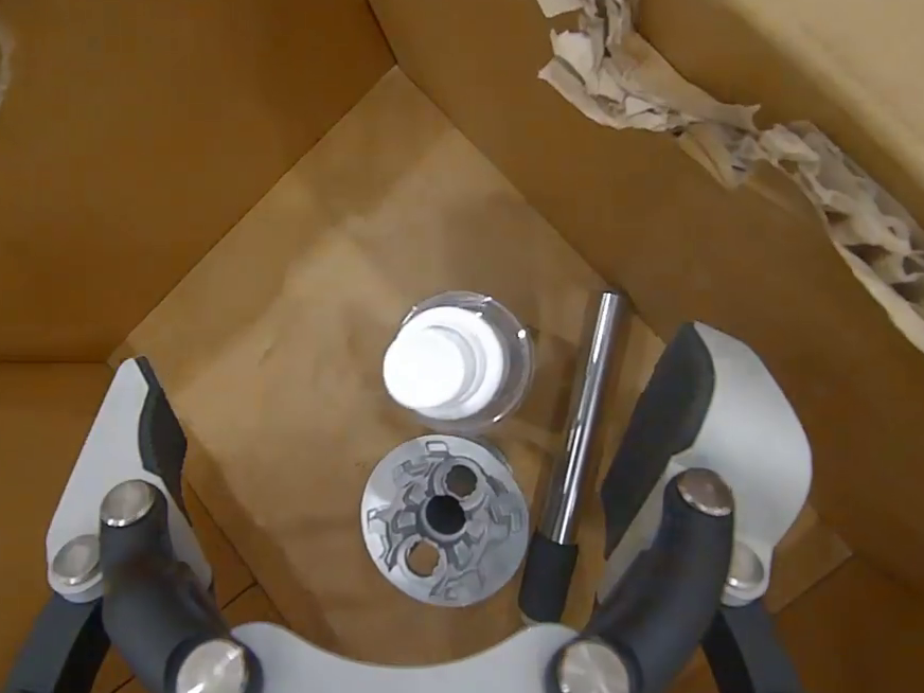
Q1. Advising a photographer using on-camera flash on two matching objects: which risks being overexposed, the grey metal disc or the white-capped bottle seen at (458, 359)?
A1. The white-capped bottle

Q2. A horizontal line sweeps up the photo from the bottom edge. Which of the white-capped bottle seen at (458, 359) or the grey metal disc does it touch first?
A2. The grey metal disc

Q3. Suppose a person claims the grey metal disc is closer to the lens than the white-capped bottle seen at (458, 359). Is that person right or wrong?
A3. Wrong

